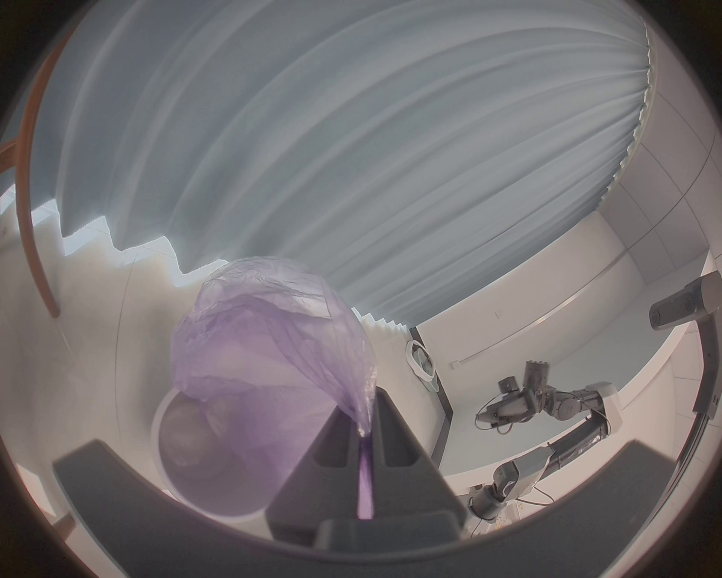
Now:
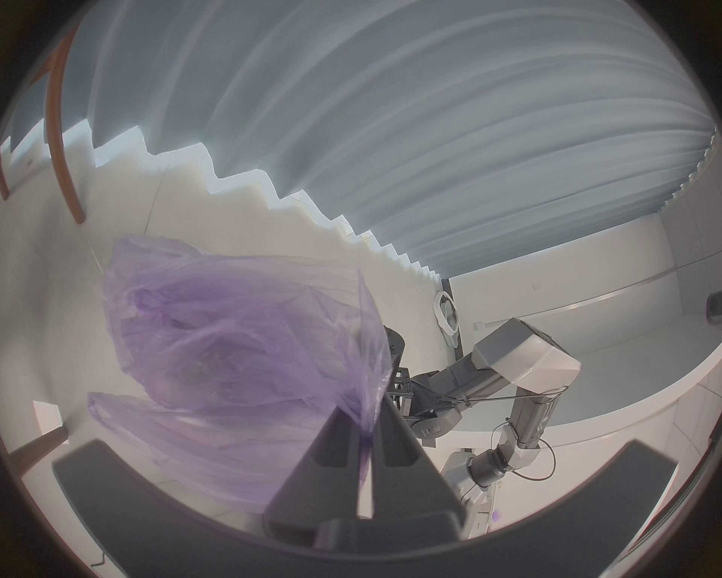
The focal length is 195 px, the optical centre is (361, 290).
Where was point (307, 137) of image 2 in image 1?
[263, 230]
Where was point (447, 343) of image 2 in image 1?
[428, 389]
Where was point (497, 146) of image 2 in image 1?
[434, 209]
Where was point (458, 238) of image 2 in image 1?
[416, 291]
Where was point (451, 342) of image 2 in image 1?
[431, 387]
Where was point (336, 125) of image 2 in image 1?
[288, 218]
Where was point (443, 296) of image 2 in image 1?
[414, 344]
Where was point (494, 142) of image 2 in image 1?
[432, 207]
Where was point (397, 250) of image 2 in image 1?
[360, 312]
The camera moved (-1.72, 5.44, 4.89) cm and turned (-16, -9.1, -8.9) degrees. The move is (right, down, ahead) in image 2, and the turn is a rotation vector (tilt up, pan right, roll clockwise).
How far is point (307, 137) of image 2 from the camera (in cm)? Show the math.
Match in image 1: (263, 230)
Lens distortion: too large to triangulate
Depth by eye ≈ 40.9 cm
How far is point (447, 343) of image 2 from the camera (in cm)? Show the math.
Match in image 1: (428, 389)
Lens distortion: too large to triangulate
Depth by eye ≈ 165.9 cm
